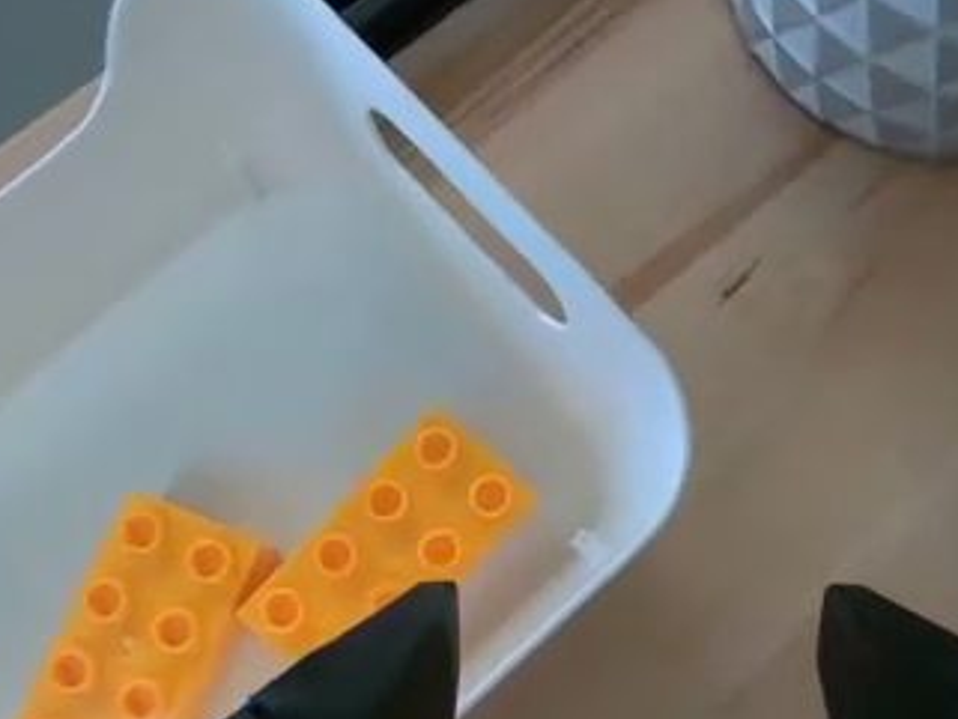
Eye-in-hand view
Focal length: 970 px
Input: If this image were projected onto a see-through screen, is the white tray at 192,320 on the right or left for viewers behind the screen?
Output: Right.
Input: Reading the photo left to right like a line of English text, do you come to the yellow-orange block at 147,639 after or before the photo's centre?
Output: Before.
